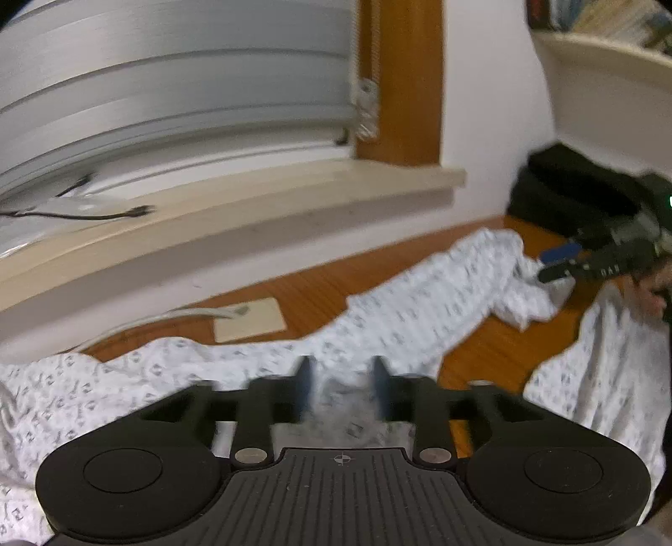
[request] Is it the point at (243,410) or the point at (148,136) that's closer to the camera?
A) the point at (148,136)
B) the point at (243,410)
[reply] B)
[request] Compared with the point at (444,142), is the point at (498,405) farther from the camera?
A) Yes
B) No
[reply] B)
[request] I need to know which is nearer the camera, the point at (226,213) or the point at (602,177).
A) the point at (226,213)
B) the point at (602,177)
[reply] A)
